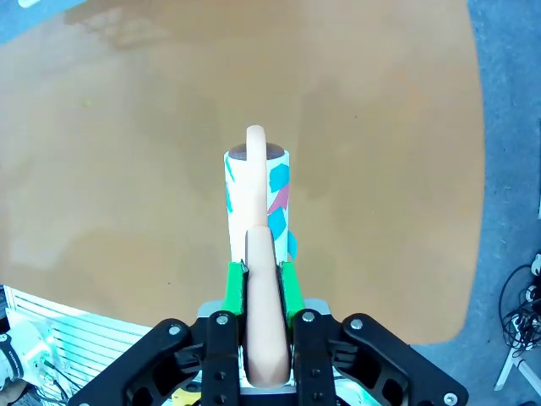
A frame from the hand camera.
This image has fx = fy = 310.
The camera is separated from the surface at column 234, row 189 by 7.9 inches.
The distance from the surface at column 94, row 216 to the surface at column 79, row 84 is 9.5 inches.
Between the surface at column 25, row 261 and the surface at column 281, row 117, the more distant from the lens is the surface at column 25, row 261.
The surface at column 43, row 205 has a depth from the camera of 18.9 inches.
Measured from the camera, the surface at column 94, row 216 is 18.2 inches away.
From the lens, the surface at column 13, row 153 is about 19.1 inches away.
